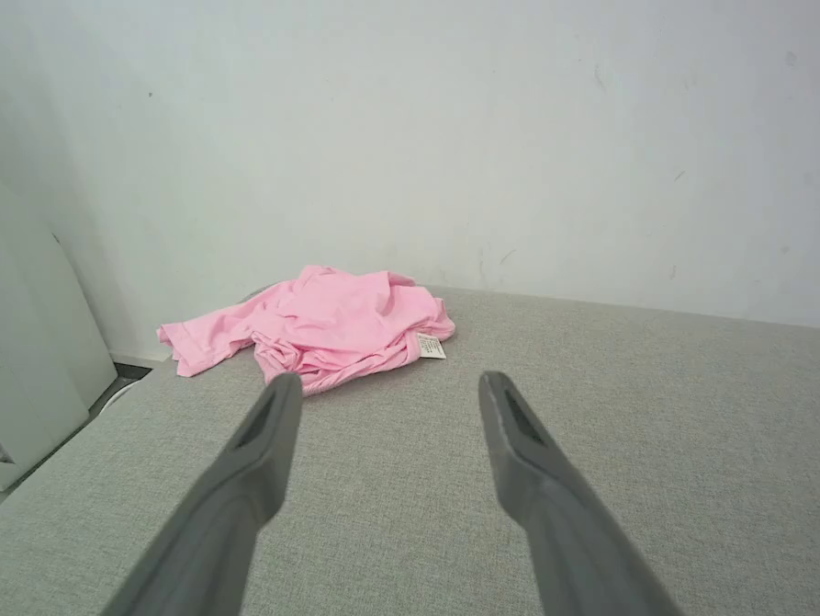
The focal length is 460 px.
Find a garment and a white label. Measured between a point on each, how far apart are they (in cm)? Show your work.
Garment: at (333, 323), depth: about 40.3 cm
White label: at (432, 346), depth: about 39.6 cm
Offset in the image plane: about 8.9 cm
Depth offset = 40.3 - 39.6 = 0.7 cm
Distance = sqrt(offset in the image plane^2 + depth offset^2) = sqrt(8.9^2 + 0.7^2) = 8.9 cm
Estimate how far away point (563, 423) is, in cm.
31.3
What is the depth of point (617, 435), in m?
0.303
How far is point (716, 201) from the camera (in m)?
0.566
